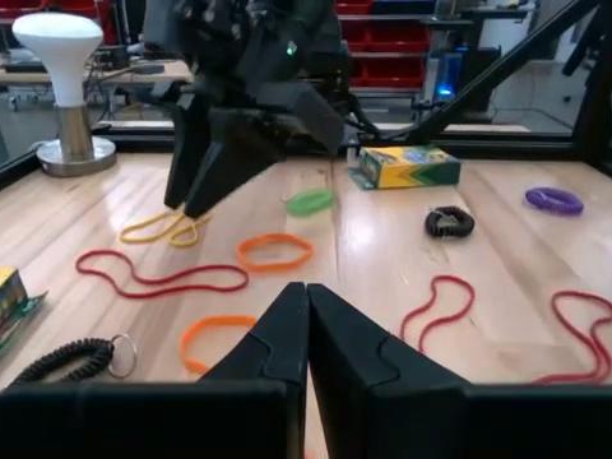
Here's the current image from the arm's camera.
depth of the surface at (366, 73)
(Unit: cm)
377.5cm.
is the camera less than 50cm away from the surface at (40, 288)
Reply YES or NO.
YES.
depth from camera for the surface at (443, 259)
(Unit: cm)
35.0cm.
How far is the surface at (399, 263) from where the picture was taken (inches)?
13.5in.
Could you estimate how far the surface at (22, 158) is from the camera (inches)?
19.6in.
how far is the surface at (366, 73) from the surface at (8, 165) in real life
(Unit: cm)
366.1cm.
